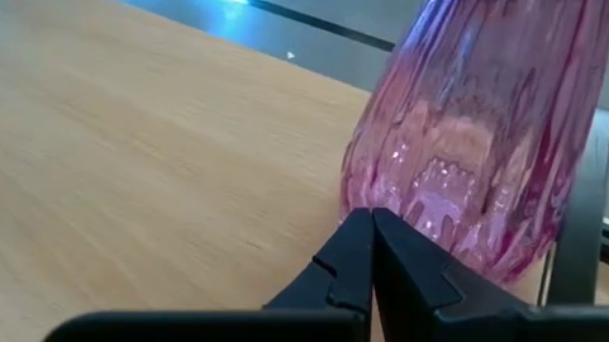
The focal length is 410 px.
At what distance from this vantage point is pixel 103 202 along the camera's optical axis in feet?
0.522

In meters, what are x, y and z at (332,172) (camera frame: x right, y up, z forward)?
(0.011, -0.001, 0.165)

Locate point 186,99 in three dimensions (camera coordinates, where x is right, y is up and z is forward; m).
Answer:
(-0.054, 0.033, 0.192)

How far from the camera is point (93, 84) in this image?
7.88 inches

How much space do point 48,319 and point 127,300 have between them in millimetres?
23

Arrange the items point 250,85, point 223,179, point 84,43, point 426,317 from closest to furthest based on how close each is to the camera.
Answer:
point 426,317 < point 223,179 < point 250,85 < point 84,43

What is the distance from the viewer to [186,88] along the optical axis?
197 mm

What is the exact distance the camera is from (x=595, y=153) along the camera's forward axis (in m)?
0.129

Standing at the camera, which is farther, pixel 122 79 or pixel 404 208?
pixel 122 79

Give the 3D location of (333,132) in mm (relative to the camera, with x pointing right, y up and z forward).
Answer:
(13, 17, 178)

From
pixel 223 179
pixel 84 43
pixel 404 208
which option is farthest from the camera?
pixel 84 43

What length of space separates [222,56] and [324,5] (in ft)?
6.506

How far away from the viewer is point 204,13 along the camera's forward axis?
2019 mm

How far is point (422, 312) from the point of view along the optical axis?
0.210ft

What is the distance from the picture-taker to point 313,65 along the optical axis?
69.02 inches

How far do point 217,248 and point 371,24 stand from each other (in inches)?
77.02

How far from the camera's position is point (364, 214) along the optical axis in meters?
0.100

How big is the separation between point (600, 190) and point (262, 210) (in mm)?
114

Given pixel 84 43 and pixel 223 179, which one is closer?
pixel 223 179

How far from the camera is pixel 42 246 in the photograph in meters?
0.149

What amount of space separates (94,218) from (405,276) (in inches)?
4.92
